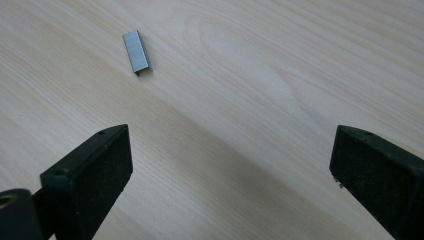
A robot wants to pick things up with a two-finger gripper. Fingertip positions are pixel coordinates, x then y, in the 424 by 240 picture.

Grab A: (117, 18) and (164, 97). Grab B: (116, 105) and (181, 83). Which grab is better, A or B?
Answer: A

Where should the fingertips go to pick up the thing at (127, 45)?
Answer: [[118, 63], [160, 47]]

